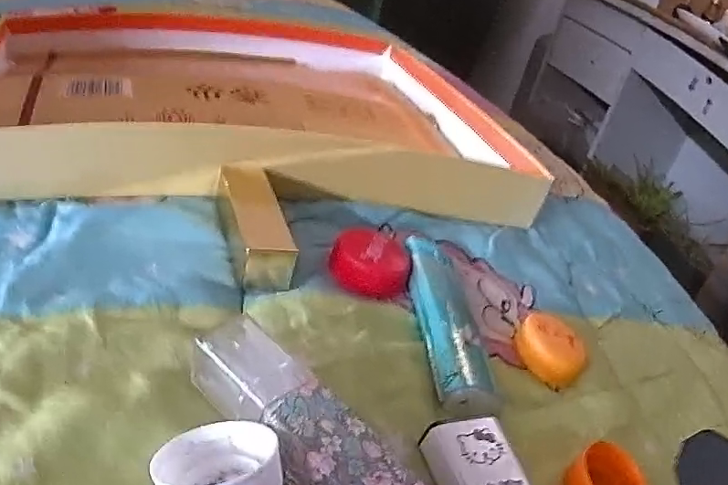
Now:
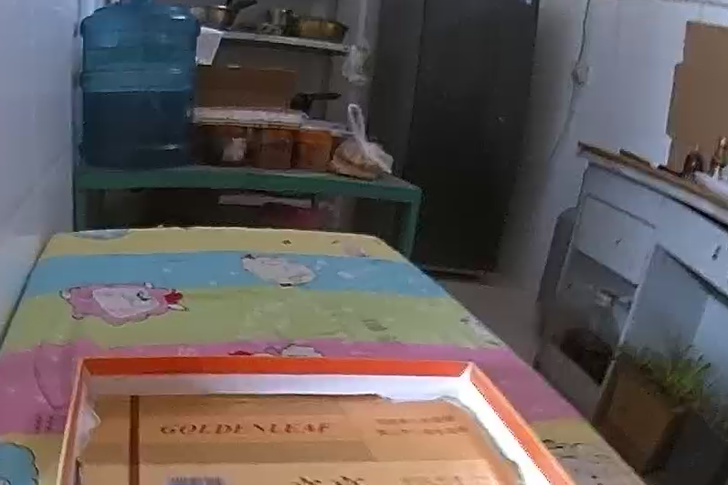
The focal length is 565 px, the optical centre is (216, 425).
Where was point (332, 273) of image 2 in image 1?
[272, 7]
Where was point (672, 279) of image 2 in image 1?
[646, 106]
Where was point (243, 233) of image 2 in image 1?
out of view
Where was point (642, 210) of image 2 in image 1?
[620, 36]
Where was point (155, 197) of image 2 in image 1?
out of view
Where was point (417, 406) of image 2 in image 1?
[335, 72]
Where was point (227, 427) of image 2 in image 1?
[137, 64]
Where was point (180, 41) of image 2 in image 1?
out of view
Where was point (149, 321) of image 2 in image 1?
hidden
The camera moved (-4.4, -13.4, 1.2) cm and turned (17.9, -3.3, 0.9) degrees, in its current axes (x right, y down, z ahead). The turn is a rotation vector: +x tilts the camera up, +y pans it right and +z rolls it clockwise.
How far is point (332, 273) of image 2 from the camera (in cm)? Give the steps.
Same point in image 1: (272, 7)
Lens distortion: too large to triangulate
Estimated depth ≈ 65.9 cm
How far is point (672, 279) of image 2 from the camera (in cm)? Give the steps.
Same point in image 1: (646, 106)
Lens distortion: too large to triangulate
Estimated depth ≈ 112.2 cm
